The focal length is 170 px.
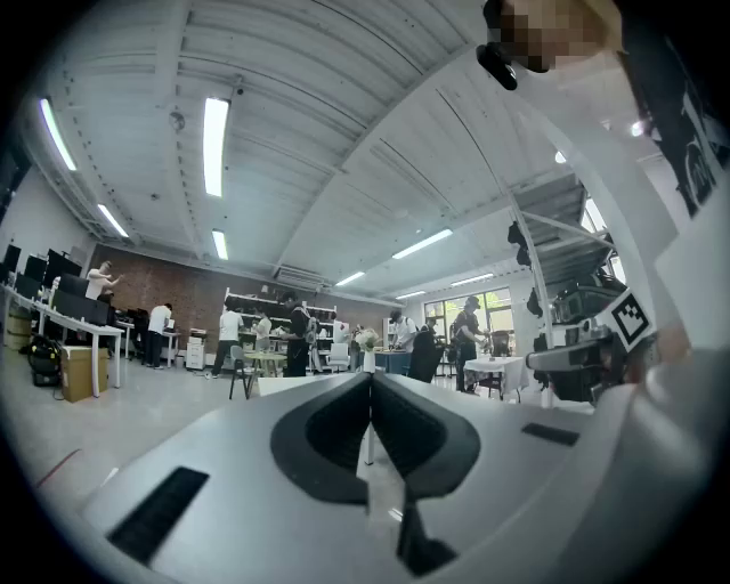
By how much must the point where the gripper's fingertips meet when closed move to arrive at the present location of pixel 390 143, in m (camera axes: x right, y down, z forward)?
(0.220, -1.622, 1.372)

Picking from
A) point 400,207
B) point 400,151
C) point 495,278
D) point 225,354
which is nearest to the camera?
point 400,151

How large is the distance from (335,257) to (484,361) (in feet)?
11.920

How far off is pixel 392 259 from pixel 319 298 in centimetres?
271.2

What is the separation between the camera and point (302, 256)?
395.1 cm

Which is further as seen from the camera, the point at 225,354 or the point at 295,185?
the point at 225,354

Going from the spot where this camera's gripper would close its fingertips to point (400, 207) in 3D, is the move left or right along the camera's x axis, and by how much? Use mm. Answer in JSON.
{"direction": "right", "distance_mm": 479}

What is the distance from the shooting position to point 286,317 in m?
4.295

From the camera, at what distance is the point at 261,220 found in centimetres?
261.8

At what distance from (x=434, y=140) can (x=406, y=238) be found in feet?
6.460

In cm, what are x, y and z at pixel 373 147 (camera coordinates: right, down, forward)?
(4.9, -155.2, 154.1)

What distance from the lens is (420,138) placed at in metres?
1.402

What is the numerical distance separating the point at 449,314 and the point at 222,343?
5.953 m

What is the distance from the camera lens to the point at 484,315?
502.5 cm

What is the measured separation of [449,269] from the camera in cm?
464.2

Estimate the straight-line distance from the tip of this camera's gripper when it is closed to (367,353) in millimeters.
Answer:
1047

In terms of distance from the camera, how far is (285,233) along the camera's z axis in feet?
9.974

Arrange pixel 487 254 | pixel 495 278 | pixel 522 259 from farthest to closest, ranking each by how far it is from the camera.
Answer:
pixel 495 278
pixel 487 254
pixel 522 259

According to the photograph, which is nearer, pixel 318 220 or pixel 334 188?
pixel 334 188

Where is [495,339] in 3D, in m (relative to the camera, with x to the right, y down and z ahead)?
(3.845, 1.461, 4.457)

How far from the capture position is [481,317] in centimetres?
504.6

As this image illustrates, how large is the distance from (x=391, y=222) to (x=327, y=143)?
1648 millimetres

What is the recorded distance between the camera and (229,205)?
2.149 m

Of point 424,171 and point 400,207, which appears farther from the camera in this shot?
point 400,207

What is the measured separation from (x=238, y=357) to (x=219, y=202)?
2.410 m

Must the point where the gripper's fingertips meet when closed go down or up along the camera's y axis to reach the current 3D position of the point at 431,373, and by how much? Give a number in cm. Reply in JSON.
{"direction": "down", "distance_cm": 71.5}

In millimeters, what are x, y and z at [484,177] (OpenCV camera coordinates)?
(1500, -1489, 1755)
